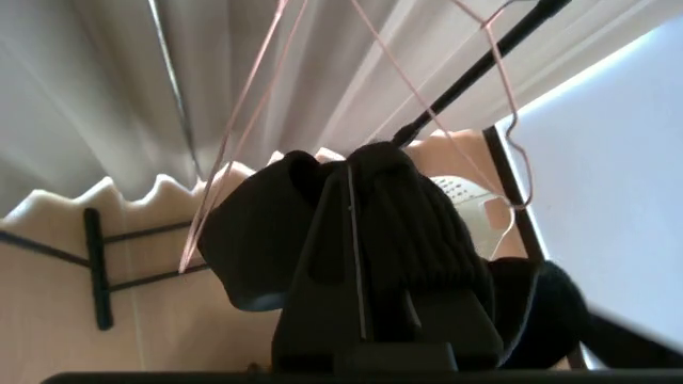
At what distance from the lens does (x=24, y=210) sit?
1.12 m

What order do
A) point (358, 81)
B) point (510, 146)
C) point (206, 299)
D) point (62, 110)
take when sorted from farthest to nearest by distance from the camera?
point (510, 146) → point (206, 299) → point (358, 81) → point (62, 110)

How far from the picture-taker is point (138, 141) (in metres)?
1.00

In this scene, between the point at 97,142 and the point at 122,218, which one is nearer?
the point at 97,142

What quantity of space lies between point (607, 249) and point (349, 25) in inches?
51.60

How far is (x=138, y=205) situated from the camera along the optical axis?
122.6 cm

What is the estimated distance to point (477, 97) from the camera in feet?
4.34

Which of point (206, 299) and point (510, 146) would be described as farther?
point (510, 146)

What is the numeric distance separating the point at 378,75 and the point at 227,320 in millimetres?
930

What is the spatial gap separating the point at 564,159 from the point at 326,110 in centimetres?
104.2

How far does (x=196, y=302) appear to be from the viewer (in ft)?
3.85

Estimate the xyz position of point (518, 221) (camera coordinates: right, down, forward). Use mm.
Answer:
(868, 143, 1682)

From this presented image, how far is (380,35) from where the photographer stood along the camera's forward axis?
2.535ft

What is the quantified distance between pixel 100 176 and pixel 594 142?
5.753ft

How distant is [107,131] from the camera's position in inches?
33.90

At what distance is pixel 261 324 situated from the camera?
3.952 feet

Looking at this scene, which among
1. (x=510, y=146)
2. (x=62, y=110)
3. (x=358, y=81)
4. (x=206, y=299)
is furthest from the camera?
(x=510, y=146)

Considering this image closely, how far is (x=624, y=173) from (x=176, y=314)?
5.313 ft

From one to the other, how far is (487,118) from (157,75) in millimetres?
1369

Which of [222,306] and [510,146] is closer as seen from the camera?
[222,306]

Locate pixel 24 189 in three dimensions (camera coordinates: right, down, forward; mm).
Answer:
(-963, -7, 1063)

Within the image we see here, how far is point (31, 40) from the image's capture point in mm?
559

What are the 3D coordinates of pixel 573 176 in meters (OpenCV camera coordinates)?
(0.950, -0.061, 1.401)
